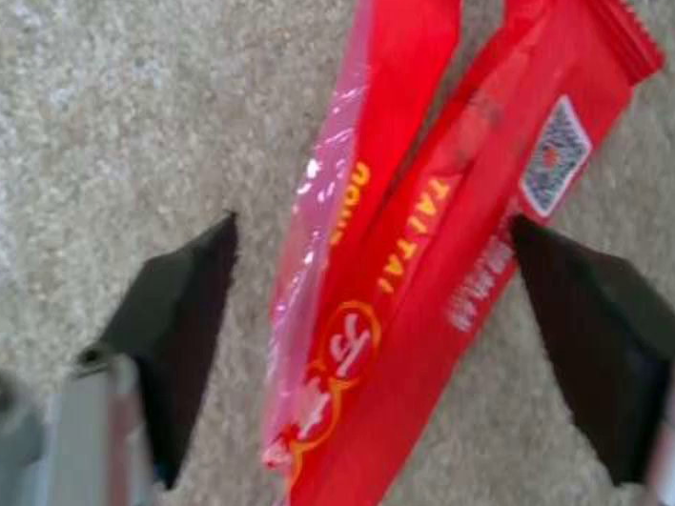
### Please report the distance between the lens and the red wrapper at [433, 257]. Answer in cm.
Estimated at 13.8 cm.

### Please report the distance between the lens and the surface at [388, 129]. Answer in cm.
Estimated at 14.7 cm.

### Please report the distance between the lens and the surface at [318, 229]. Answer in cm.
Estimated at 14.8 cm.

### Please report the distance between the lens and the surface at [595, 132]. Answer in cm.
Estimated at 13.7 cm.

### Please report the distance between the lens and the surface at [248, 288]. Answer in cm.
Estimated at 17.0 cm.

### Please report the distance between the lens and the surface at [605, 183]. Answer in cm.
Estimated at 14.8 cm.

